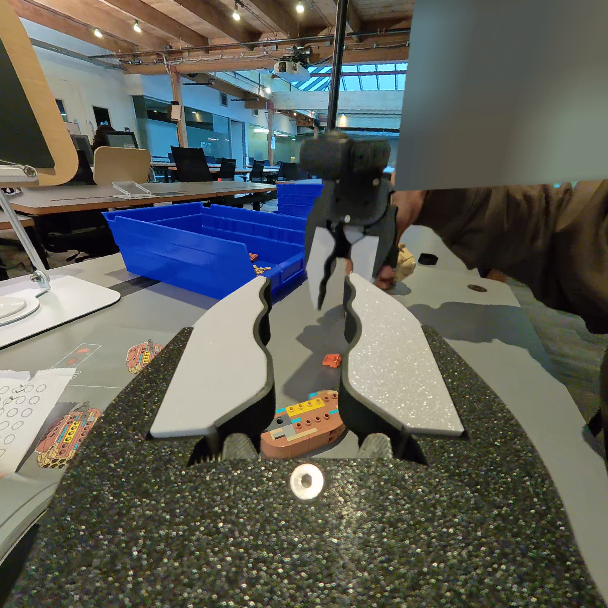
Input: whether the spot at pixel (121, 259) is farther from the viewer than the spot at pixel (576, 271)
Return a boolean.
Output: True
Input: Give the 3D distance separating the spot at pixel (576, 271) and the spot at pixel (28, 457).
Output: 0.533 m
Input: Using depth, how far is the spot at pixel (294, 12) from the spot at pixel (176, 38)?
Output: 2.192 m
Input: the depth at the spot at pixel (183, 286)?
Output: 0.439 m
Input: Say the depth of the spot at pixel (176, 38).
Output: 4.819 m
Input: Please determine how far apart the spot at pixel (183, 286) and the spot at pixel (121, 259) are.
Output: 0.206 m
